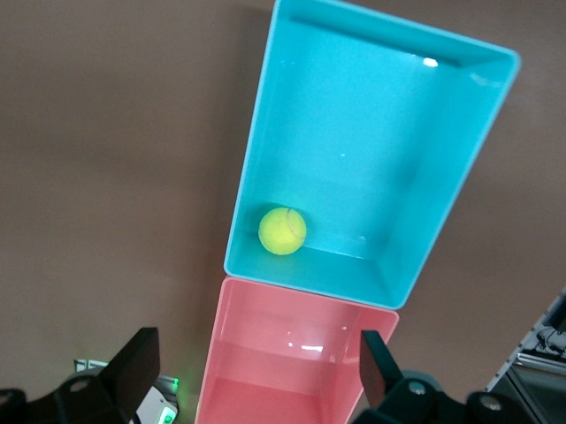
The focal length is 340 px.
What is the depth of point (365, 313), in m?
0.539
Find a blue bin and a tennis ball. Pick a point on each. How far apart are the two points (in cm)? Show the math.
Blue bin: pixel (371, 132), depth ≈ 44.1 cm
Tennis ball: pixel (283, 230), depth ≈ 44.8 cm
Offset in the image plane ≈ 17.1 cm
Depth offset = 44.8 − 44.1 = 0.7 cm
Total distance = √(offset in the image plane² + depth offset²) = √(17.1² + 0.7²) = 17.1 cm
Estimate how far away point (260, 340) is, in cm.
60.2
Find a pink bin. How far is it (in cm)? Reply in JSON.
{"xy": [292, 371], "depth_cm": 63.3}
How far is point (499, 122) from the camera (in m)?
0.428
